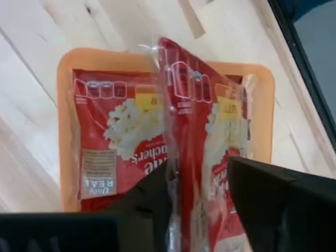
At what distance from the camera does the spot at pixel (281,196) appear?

0.061 m, roughly.

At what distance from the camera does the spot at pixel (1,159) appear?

0.206 m, roughly.

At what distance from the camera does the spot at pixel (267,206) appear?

0.059 m, roughly.

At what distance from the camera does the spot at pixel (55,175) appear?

0.217 m, roughly.

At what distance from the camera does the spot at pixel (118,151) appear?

0.181 m, roughly.

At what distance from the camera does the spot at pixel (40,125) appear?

0.212 m, roughly.

